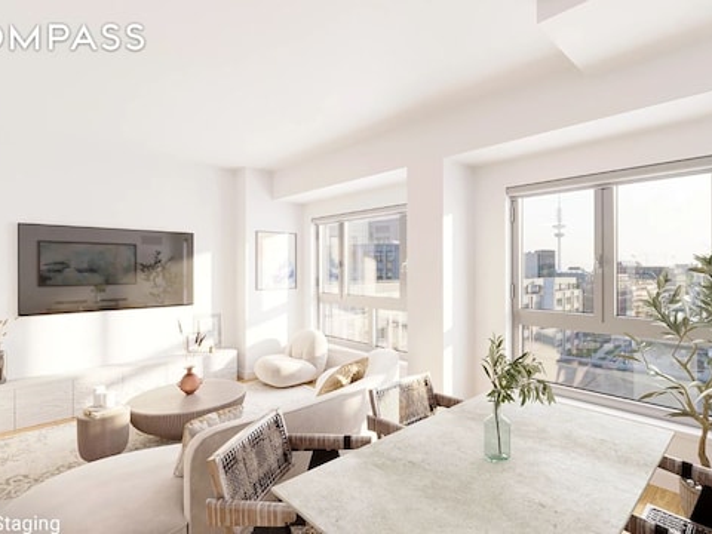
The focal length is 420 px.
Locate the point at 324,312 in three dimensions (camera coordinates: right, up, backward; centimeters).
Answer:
(-41, -62, -580)

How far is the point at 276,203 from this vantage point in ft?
18.6

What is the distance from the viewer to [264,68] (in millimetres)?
2691

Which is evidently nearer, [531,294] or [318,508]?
[318,508]

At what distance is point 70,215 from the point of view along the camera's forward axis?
4534 mm

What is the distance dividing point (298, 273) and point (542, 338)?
353 cm

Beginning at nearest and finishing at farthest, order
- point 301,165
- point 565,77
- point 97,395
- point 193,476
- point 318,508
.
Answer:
point 318,508, point 193,476, point 565,77, point 97,395, point 301,165

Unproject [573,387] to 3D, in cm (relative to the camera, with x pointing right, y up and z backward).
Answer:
(167, -92, -307)

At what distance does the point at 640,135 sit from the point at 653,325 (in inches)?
48.9

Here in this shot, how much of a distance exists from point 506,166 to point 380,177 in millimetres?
1243

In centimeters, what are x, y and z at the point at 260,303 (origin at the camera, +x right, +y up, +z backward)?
(-120, -47, -555)

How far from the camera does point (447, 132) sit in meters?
3.30

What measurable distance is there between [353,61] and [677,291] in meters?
2.22

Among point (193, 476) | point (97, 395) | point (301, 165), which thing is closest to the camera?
point (193, 476)

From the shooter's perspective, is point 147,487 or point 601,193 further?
point 601,193

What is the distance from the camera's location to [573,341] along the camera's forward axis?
3.06 m

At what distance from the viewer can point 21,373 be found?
4287 millimetres

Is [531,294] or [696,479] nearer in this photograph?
[696,479]

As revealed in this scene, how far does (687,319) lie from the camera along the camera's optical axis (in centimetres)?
197

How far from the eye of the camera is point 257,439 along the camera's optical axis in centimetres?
167

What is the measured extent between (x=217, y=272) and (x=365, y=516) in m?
4.68

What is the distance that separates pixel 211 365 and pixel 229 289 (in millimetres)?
1005

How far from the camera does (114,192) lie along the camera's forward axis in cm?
476
